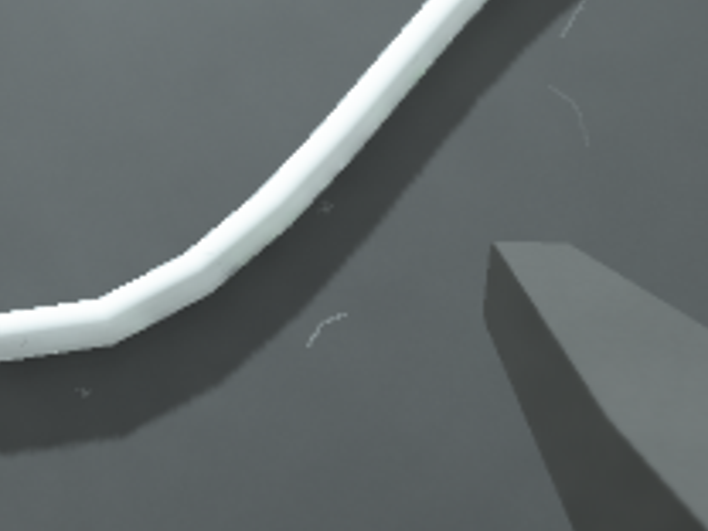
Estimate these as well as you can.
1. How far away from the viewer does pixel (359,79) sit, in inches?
about 7.6 inches
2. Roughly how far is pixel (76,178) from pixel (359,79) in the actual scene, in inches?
about 1.6 inches
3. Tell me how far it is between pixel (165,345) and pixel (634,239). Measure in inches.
about 2.4 inches
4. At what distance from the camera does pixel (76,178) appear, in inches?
about 7.2 inches
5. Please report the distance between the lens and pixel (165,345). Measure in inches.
about 6.8 inches
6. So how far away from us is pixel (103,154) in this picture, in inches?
about 7.3 inches
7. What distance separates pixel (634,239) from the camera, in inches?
about 7.2 inches
